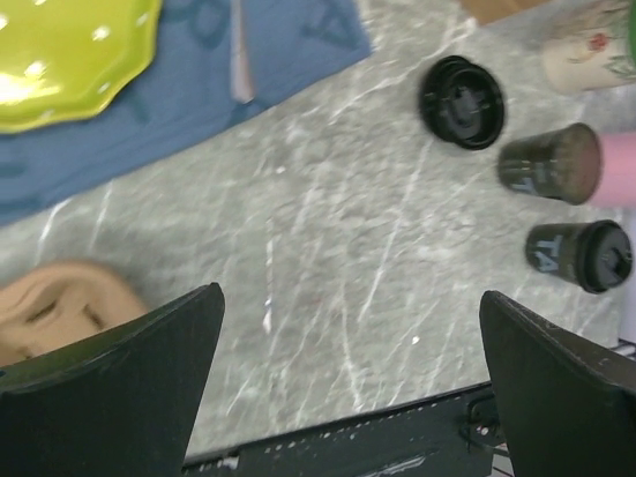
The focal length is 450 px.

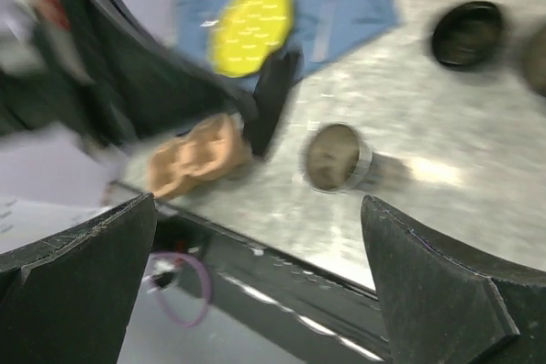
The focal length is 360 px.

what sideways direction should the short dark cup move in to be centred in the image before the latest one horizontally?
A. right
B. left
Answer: B.
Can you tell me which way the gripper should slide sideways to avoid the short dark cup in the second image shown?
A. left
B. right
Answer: A.
